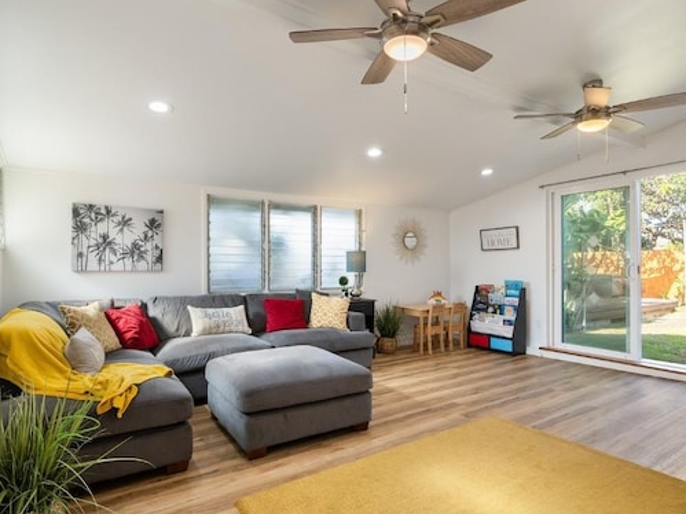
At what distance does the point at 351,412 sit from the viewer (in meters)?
2.80

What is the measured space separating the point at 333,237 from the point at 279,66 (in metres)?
2.98

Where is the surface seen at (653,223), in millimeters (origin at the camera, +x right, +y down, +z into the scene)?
(3866, -415, 4932)

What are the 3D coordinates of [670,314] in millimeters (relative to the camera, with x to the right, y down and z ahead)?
(4413, 772, 5318)

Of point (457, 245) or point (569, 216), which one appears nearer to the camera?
point (569, 216)

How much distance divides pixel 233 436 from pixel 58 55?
2.60 m

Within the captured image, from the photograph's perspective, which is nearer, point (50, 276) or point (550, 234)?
point (50, 276)

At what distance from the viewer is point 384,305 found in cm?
588

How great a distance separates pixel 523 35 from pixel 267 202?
3.31m

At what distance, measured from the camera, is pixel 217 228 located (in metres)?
4.74

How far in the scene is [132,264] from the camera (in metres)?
4.19

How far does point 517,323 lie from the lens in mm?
5344

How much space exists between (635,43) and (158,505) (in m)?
4.10

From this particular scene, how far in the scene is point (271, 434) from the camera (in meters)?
2.52

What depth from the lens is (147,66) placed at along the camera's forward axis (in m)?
2.64

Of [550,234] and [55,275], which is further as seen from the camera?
[550,234]

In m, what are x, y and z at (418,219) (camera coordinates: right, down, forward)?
(1.18, -0.58, 6.27)

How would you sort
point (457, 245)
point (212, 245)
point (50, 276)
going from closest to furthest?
point (50, 276), point (212, 245), point (457, 245)

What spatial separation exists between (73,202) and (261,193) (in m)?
1.93

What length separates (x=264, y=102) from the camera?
10.5 feet

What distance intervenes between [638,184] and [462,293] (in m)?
2.75

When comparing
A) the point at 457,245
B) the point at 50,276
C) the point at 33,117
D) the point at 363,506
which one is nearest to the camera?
the point at 363,506

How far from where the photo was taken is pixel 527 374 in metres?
4.36
